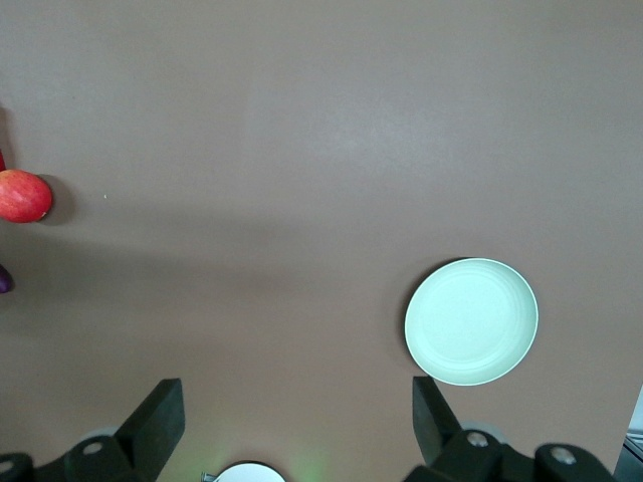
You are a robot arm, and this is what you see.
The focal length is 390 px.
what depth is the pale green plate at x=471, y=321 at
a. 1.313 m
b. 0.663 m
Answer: b.
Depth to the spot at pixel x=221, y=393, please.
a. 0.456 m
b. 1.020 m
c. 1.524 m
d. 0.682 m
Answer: d.
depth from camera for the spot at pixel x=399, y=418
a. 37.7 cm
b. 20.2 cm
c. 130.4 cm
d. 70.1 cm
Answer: d.
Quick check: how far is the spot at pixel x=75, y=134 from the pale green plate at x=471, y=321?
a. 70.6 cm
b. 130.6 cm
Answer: a.
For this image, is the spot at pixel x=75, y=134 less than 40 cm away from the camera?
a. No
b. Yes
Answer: a.
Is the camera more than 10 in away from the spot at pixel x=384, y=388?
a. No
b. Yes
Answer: b.
